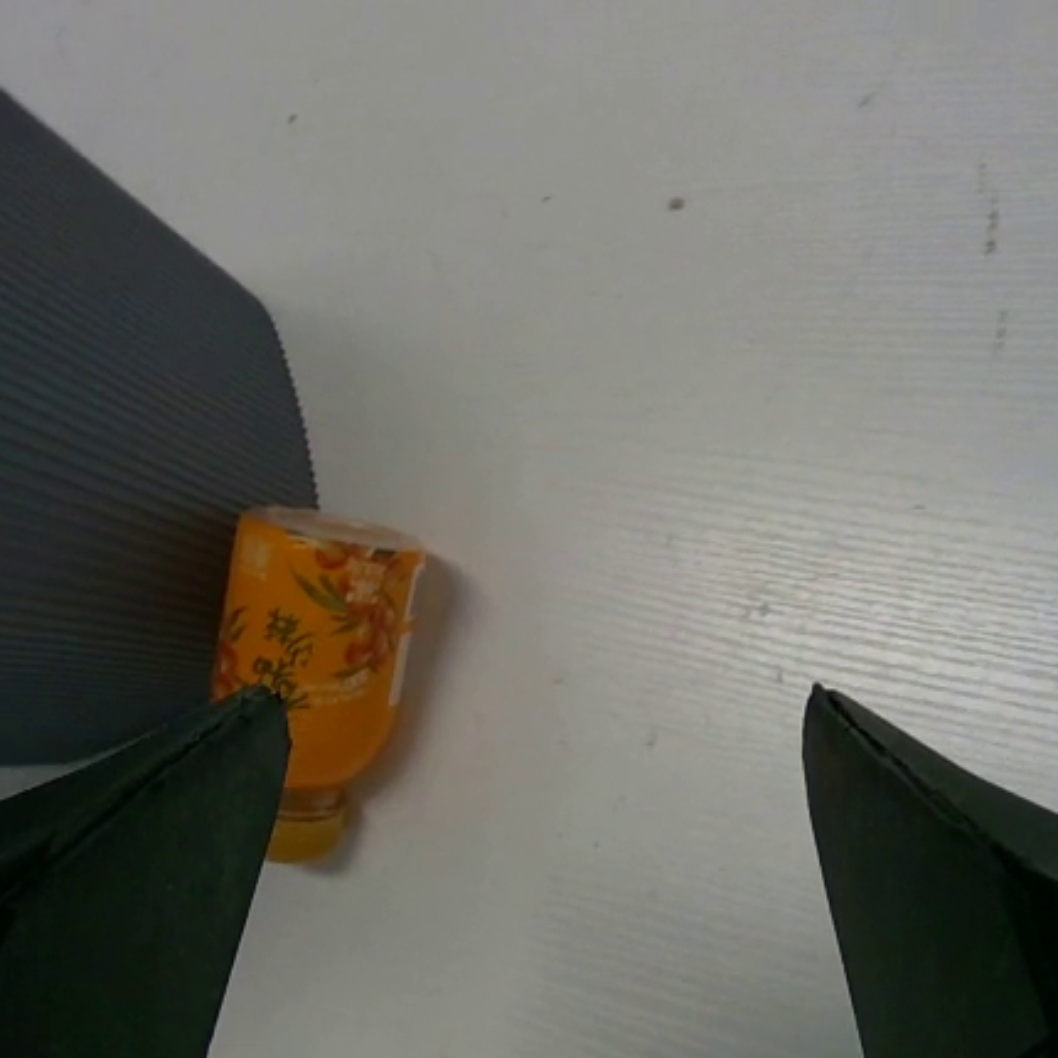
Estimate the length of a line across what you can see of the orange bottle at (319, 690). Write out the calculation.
Physical span ≈ 6.1 cm
Edge pixels: (214, 671), (398, 705)
Apparent span = √((398 − 214)² + (705 − 671)²) = 187 px
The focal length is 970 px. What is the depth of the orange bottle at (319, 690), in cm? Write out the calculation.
Depth = focal length × physical span / apparent span = 970 × 6.1 / 187 = 31.6 cm
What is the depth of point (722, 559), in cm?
32.3
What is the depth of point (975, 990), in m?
0.09
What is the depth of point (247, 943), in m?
0.37
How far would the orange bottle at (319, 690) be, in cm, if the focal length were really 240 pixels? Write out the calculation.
Depth = focal length × physical span / apparent span = 240 × 6.1 / 187 = 7.8 cm
